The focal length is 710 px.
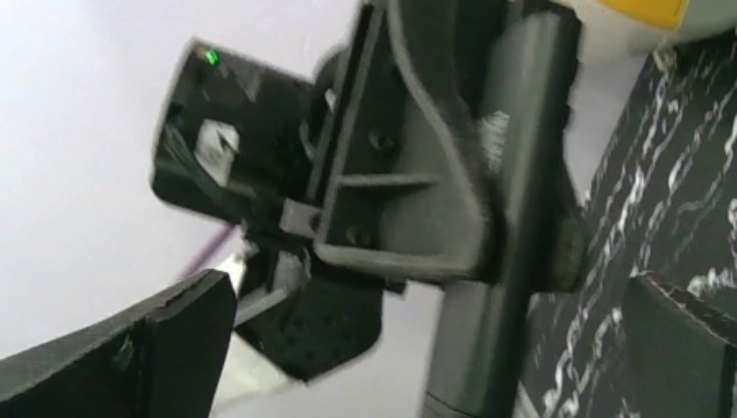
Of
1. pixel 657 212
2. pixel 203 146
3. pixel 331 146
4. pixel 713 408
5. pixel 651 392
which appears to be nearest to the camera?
pixel 713 408

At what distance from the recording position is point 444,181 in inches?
6.72

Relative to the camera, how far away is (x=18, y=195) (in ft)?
2.453

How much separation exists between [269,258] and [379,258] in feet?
0.606

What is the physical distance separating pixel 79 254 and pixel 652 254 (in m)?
0.568

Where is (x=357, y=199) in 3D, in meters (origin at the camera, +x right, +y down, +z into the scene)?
(-0.002, -0.003, 0.211)

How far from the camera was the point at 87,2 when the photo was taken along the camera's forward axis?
70.0 centimetres

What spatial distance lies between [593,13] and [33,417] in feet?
1.699

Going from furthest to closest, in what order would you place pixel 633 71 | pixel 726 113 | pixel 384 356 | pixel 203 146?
pixel 384 356, pixel 633 71, pixel 726 113, pixel 203 146

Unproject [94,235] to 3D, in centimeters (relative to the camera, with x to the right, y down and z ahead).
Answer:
(-27.5, 2.6, 76.2)

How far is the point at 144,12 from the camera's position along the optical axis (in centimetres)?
70.5

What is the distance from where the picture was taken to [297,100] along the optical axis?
306 mm

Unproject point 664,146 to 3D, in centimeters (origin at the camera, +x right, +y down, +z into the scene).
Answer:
(28.3, -6.0, 65.0)

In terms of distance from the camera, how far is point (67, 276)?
30.45 inches

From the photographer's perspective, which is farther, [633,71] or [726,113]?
[633,71]

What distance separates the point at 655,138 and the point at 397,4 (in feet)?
1.754

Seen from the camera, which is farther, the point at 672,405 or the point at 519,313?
the point at 519,313

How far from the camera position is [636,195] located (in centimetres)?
67.0

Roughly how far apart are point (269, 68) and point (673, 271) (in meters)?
0.415

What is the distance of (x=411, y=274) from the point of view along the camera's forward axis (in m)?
0.172

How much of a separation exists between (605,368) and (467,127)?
0.522 metres

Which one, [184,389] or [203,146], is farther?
[203,146]

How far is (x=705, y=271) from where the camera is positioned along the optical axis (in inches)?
20.97
